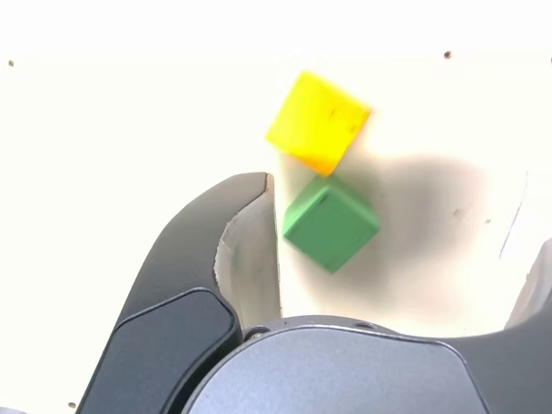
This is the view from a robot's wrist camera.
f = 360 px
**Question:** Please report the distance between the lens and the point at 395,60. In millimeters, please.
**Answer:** around 201 mm

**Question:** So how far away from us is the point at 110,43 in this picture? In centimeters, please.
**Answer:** around 21.0 cm

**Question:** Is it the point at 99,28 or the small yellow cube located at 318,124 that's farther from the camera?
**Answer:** the point at 99,28

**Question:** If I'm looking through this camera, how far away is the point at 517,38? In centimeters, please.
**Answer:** around 19.2 cm

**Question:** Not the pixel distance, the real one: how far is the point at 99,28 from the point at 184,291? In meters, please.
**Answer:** around 0.202 m

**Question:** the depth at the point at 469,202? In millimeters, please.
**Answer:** around 229 mm

